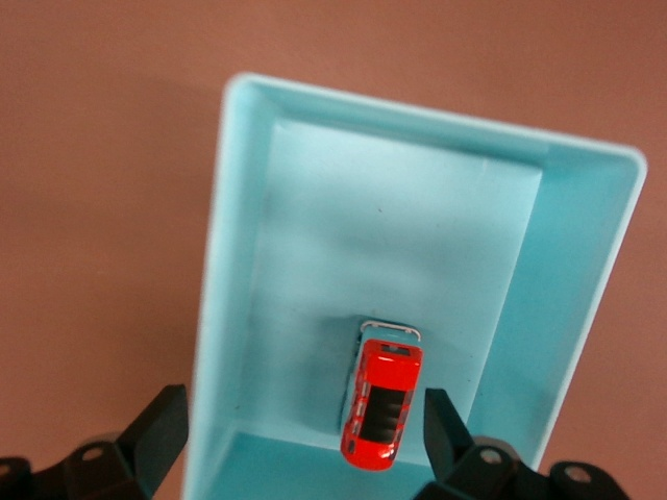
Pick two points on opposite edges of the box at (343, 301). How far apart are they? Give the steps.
Actual span ≈ 23.7 cm
Endpoints: (205, 286), (588, 330)
Span in pixels = √((588 − 205)² + (330 − 286)²) = 386 px
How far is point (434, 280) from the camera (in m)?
0.346
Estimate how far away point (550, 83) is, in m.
0.310
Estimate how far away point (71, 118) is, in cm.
32.4
